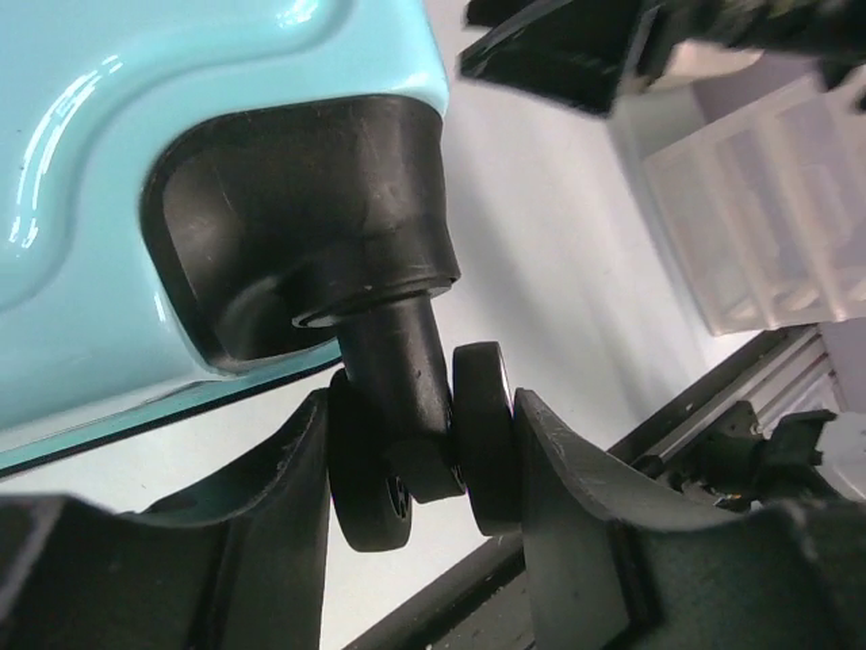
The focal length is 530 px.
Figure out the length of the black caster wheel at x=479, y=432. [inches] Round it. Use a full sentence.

The length of the black caster wheel at x=479, y=432 is about 2 inches.

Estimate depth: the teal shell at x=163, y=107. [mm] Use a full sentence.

The teal shell at x=163, y=107 sits 105 millimetres from the camera.

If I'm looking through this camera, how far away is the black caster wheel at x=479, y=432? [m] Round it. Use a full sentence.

Measured from the camera, the black caster wheel at x=479, y=432 is 0.13 metres away.

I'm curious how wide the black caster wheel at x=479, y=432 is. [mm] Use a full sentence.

The black caster wheel at x=479, y=432 has a width of 16 millimetres.

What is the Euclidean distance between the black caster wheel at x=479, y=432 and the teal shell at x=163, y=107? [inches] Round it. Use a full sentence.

The black caster wheel at x=479, y=432 and the teal shell at x=163, y=107 sit about 4 inches from each other.

